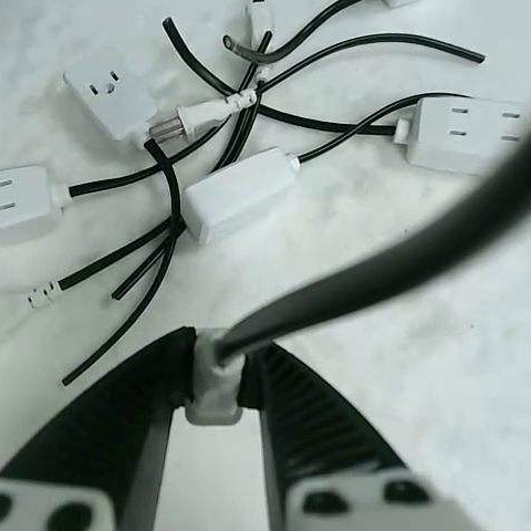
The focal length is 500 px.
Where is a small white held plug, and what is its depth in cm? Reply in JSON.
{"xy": [212, 387], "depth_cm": 12.2}
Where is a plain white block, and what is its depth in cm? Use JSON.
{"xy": [238, 194], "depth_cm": 20.8}
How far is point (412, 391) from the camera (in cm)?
21.0
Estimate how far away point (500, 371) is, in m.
0.21
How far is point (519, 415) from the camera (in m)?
0.20
